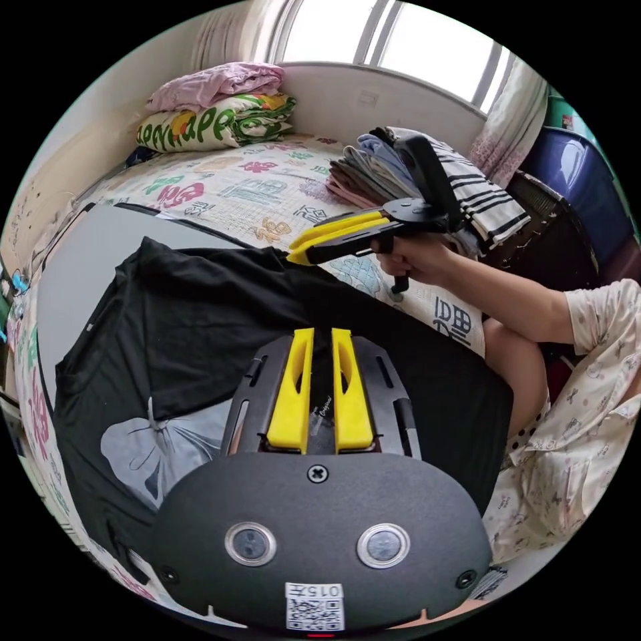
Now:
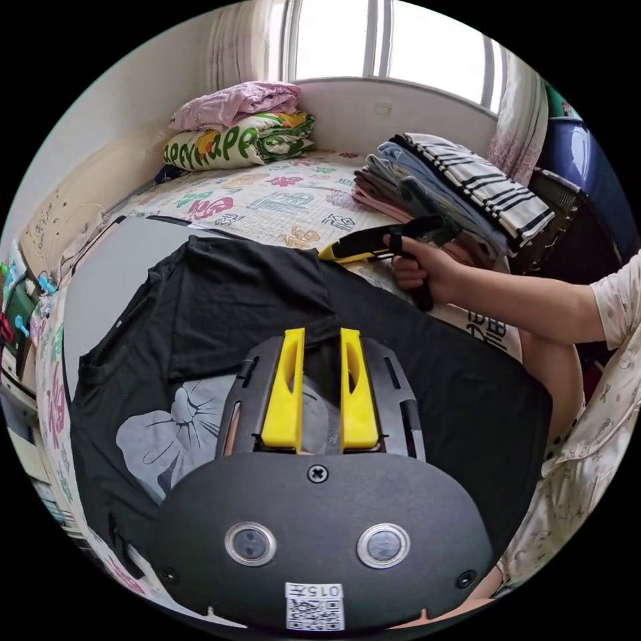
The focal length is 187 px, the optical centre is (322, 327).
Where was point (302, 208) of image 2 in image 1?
[274, 198]
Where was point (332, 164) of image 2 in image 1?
[309, 150]
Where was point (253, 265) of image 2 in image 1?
[220, 263]
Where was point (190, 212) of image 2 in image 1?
[159, 200]
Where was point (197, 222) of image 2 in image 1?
[166, 211]
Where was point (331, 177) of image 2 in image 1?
[306, 164]
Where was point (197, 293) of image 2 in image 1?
[164, 293]
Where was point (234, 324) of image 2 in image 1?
[202, 327]
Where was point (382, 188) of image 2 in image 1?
[357, 181]
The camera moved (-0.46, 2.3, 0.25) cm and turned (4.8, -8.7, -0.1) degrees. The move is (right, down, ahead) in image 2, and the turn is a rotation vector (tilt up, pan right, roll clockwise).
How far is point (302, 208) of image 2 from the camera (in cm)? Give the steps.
Same point in image 1: (274, 198)
Lens distortion: too large to triangulate
Depth by eye ≈ 44.3 cm
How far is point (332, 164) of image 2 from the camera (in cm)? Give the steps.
Same point in image 1: (309, 150)
Lens distortion: too large to triangulate
Depth by eye ≈ 81.1 cm
